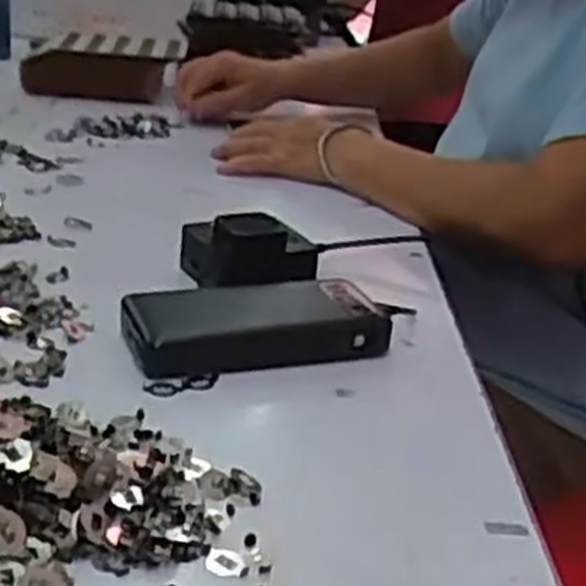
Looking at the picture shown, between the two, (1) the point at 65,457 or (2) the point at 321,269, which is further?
(2) the point at 321,269

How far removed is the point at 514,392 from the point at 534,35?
0.345m

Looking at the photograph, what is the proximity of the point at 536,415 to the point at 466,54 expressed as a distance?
18.53 inches

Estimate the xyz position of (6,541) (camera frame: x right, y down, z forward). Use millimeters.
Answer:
(-116, 101, 397)

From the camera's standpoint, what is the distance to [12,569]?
391 millimetres

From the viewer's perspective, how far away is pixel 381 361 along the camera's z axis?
2.025ft

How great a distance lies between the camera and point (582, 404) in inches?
36.68

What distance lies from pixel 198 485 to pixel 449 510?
0.120m

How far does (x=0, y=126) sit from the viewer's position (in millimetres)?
1008

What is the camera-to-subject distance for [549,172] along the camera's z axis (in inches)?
30.92

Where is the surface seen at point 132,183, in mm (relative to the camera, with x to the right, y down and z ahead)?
(-146, -100, 904)

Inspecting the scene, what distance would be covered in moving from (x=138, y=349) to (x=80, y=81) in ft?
2.334

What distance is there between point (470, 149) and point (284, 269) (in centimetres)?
49.0

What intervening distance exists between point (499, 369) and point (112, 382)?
46.6 centimetres

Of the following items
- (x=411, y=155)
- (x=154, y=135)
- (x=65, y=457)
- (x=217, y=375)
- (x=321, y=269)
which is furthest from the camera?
(x=154, y=135)

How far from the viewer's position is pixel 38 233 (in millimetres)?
760

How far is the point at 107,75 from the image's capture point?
1.187 metres

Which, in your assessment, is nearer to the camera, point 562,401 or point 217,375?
point 217,375

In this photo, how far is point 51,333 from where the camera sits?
23.65 inches

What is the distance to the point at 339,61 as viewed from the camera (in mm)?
1238

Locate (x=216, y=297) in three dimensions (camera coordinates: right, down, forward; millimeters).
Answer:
(-47, 3, 610)

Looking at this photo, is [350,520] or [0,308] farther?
[0,308]

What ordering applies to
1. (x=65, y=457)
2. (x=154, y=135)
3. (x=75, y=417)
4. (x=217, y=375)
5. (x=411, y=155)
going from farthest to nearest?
(x=154, y=135) → (x=411, y=155) → (x=217, y=375) → (x=75, y=417) → (x=65, y=457)
